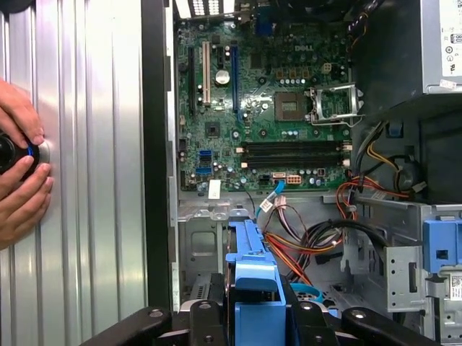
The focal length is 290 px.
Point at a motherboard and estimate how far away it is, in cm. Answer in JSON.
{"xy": [249, 136], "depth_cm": 40.6}
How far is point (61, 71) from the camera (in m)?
0.42
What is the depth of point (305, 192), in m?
0.42
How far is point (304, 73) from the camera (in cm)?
39.9
